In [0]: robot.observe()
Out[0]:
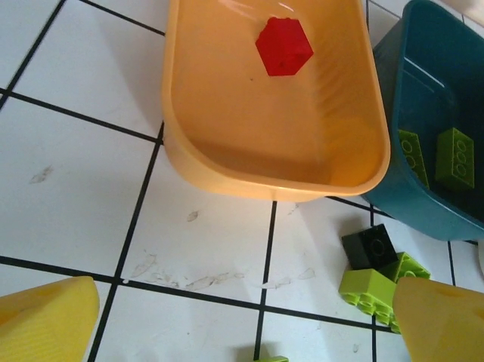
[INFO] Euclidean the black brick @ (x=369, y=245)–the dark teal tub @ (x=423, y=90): 9.7 inches
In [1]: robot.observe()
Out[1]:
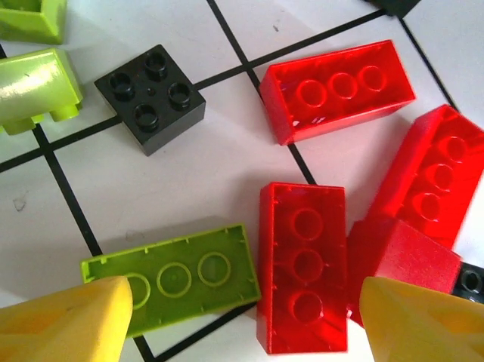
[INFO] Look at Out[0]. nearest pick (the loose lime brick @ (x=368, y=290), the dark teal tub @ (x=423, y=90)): the loose lime brick
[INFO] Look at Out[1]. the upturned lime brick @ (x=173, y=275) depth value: 4.6 inches
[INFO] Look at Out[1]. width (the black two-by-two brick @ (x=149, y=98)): 1.2 inches
